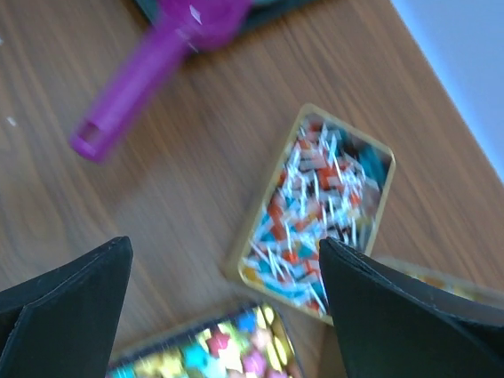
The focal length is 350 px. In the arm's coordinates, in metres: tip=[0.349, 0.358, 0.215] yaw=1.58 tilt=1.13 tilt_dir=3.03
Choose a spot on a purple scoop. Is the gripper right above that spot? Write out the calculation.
Purple scoop: at (203, 16)
Going straight down, the gripper lands at: (172, 268)
Offset right in the image ≈ -0.001 m
Offset up in the image ≈ 0.167 m
Image right, in the arm's axes = (cos(yaw), sin(yaw)) = (cos(1.58), sin(1.58)) = (-0.009, 1.000)
Image up, in the arm's axes = (-sin(yaw), cos(yaw)) = (-1.000, -0.009)
Move = offset right × image right + offset up × image up = -0.001 × (-0.009, 1.000) + 0.167 × (-1.000, -0.009) = (-0.167, -0.003) m
New position = tip + move = (0.349, 0.358) + (-0.167, -0.003) = (0.182, 0.355) m
Distance to move = √((-0.167)² + (-0.003)²) = 0.167 m
Lined up (within 0.02 m)? 0.167 ≥ 0.02, so no
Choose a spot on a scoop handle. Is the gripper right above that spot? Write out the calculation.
Scoop handle: at (163, 50)
Going straight down, the gripper lands at: (172, 268)
Offset right in the image ≈ -0.027 m
Offset up in the image ≈ 0.139 m
Image right, in the arm's axes = (cos(yaw), sin(yaw)) = (cos(1.58), sin(1.58)) = (-0.009, 1.000)
Image up, in the arm's axes = (-sin(yaw), cos(yaw)) = (-1.000, -0.009)
Move = offset right × image right + offset up × image up = -0.027 × (-0.009, 1.000) + 0.139 × (-1.000, -0.009) = (-0.139, -0.028) m
New position = tip + move = (0.349, 0.358) + (-0.139, -0.028) = (0.210, 0.330) m
Distance to move = √((-0.139)² + (-0.028)²) = 0.142 m
Lined up (within 0.02 m)? 0.142 ≥ 0.02, so no
